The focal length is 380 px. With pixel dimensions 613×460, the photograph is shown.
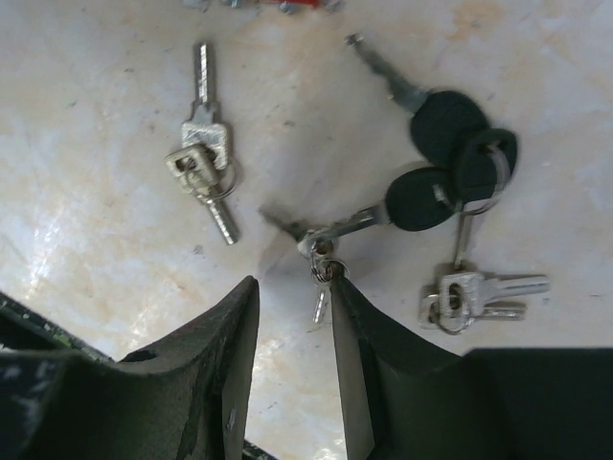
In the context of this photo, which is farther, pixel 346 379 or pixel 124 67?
pixel 124 67

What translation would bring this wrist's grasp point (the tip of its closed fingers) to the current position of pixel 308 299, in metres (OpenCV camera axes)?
(0.005, 0.008, 0.009)

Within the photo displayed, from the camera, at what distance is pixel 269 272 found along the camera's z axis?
155mm

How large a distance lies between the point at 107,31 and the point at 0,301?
145mm

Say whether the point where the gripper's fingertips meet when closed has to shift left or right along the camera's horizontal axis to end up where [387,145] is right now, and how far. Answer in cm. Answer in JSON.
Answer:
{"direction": "right", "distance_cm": 3.1}

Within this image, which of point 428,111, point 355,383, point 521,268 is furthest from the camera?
point 521,268

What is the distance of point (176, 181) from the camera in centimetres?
14.3

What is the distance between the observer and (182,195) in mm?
146

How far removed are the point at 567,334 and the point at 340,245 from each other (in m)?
0.098

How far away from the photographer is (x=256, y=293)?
14.0 centimetres

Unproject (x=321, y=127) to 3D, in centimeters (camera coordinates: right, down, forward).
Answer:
(0.5, -3.6, 12.8)

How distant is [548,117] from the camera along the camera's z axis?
11.7cm

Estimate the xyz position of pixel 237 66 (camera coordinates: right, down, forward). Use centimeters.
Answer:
(-2.3, -5.5, 12.3)

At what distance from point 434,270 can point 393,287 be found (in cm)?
1.7

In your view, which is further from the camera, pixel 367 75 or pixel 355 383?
pixel 367 75

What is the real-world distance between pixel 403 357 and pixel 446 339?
98 millimetres

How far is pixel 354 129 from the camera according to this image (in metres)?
0.127

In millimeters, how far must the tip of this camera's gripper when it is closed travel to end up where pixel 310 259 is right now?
11

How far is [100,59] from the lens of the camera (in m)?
0.128

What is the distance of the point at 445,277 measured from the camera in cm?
14.0

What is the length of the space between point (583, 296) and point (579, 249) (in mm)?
21

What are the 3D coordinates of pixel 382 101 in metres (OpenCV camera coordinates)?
(0.025, -0.043, 0.122)

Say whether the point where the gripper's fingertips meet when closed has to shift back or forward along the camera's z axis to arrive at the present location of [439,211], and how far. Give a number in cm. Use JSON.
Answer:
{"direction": "back", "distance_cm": 2.0}

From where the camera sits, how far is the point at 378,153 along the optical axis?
0.423 feet

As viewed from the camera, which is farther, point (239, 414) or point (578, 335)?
point (578, 335)

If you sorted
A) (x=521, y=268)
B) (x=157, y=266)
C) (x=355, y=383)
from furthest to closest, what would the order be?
1. (x=157, y=266)
2. (x=521, y=268)
3. (x=355, y=383)

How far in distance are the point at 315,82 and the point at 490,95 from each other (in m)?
0.056
